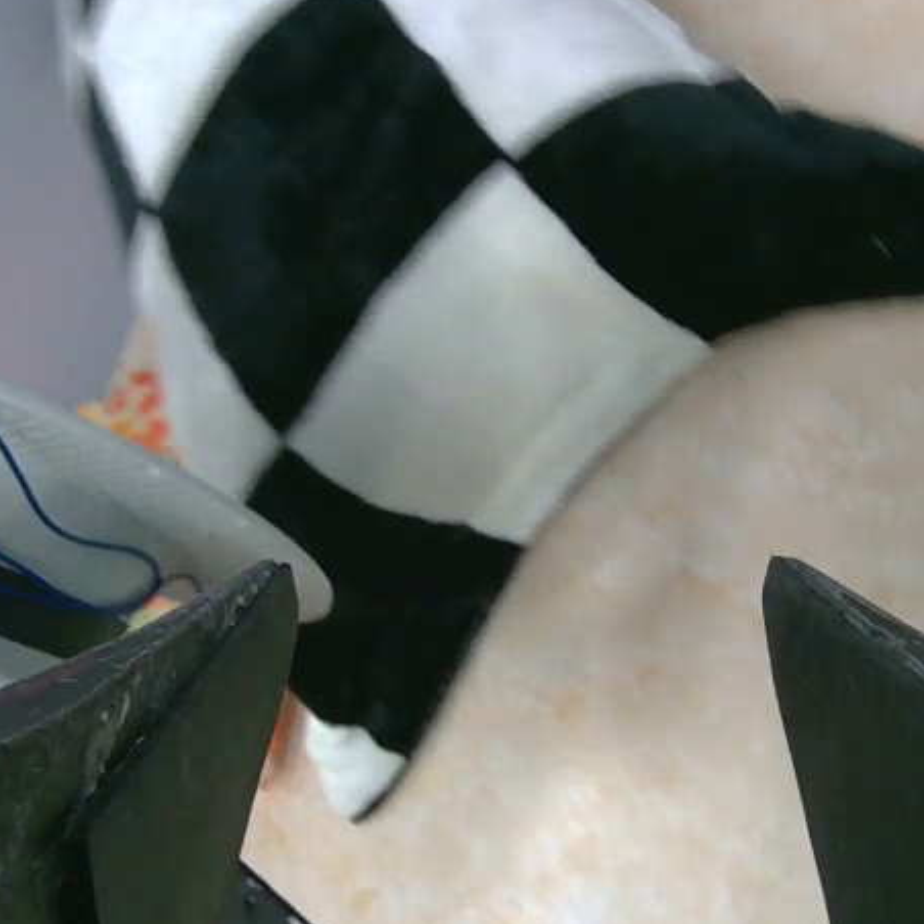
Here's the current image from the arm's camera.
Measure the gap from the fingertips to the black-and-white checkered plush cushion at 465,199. 22.8 cm
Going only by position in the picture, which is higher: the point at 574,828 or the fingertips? the fingertips
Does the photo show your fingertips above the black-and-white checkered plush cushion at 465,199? no
